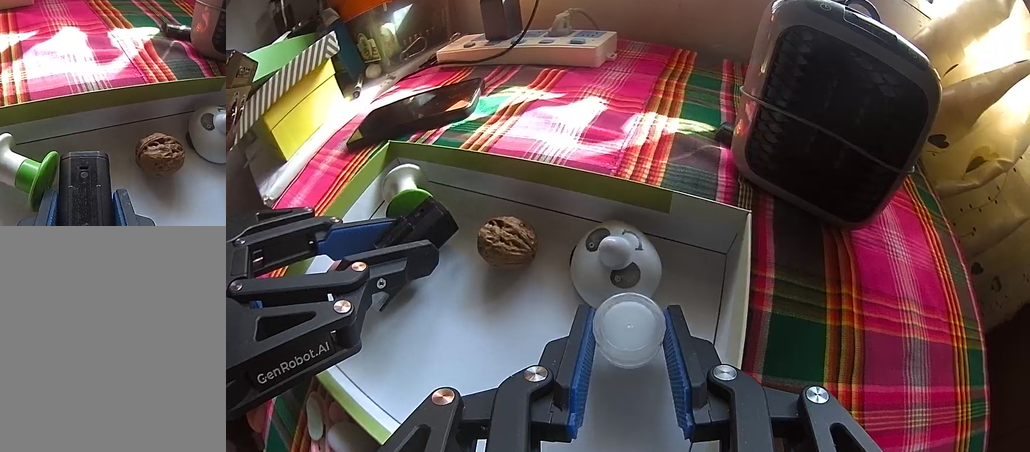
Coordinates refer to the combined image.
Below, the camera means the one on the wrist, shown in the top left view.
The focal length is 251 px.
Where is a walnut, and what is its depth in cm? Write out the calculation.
Pixel: (160, 156)
Edges: (160, 132), (160, 175)
Size in pixels = 175 - 132 = 43 px
Actual size ≈ 2.4 cm
Depth = focal length * actual size / size in pixels = 251 * 2.4 / 43 = 14.0 cm
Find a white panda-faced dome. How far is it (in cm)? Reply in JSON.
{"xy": [216, 134], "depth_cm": 15.0}
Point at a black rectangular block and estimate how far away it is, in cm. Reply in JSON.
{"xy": [84, 203], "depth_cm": 10.7}
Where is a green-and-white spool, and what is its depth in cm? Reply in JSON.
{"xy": [20, 168], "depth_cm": 11.1}
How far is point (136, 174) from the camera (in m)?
0.15
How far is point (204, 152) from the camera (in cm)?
15.5
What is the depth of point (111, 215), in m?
0.11
